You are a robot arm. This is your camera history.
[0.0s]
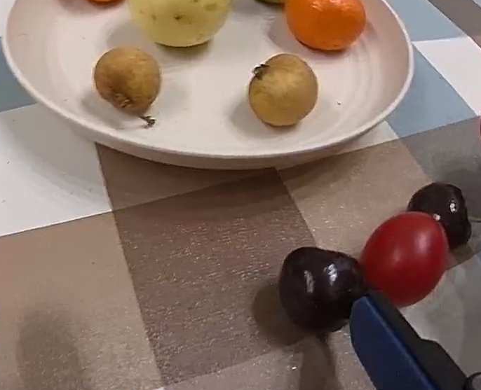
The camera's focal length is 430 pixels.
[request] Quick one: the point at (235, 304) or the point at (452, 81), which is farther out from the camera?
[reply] the point at (452, 81)
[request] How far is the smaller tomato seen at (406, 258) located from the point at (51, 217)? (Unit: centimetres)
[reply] roughly 15.2 centimeters
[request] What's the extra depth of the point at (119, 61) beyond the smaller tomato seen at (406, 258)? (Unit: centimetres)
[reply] roughly 3.9 centimeters
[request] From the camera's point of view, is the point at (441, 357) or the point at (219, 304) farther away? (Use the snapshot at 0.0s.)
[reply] the point at (219, 304)
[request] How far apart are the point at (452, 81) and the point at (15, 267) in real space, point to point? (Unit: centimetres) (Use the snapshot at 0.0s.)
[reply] roughly 30.9 centimeters
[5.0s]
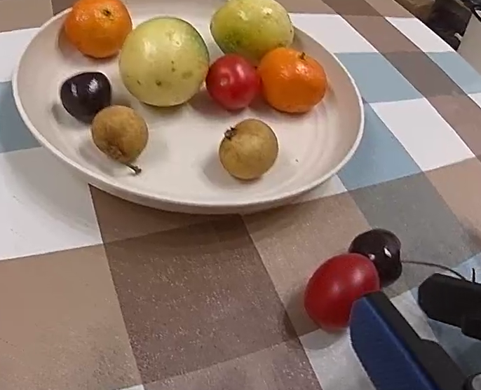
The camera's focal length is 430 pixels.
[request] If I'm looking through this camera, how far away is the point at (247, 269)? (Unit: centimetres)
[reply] roughly 24.0 centimeters
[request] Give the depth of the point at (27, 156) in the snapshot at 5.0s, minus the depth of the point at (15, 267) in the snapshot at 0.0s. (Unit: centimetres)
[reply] 8.8 centimeters
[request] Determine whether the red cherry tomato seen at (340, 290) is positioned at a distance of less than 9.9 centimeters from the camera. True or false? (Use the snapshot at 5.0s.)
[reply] false
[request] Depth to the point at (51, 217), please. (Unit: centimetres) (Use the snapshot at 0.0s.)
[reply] roughly 18.3 centimeters
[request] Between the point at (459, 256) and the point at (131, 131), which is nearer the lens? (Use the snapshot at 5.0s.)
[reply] the point at (131, 131)
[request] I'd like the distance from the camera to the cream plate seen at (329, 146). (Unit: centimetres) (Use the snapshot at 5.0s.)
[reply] roughly 30.5 centimeters
